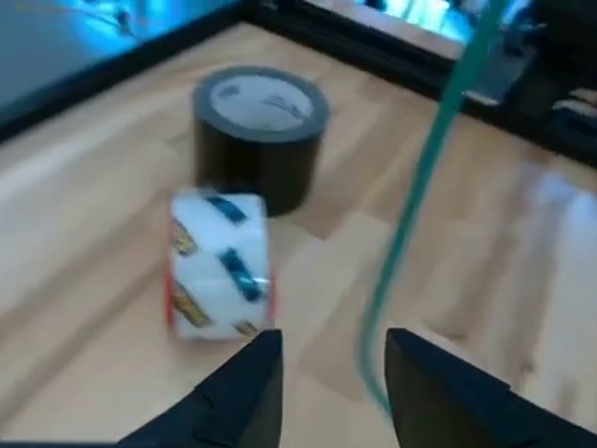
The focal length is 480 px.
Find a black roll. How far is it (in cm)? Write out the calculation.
Pixel: (260, 108)
Edges: (195, 122), (317, 154)
Span in pixels = √((317 - 195)² + (154 - 122)²) = 126 px
True span ≈ 9.3 cm
Distance = focal length · true span / span in pixels = 480 · 9.3 / 126 = 35.4 cm
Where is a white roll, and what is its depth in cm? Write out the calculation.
Pixel: (220, 294)
Edges: (220, 195), (220, 339)
Span in pixels = 339 - 195 = 144 px
True span ≈ 7.9 cm
Distance = focal length · true span / span in pixels = 480 · 7.9 / 144 = 26.3 cm
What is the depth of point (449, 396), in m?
0.070
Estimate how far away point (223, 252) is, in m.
0.246
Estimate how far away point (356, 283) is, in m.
0.359
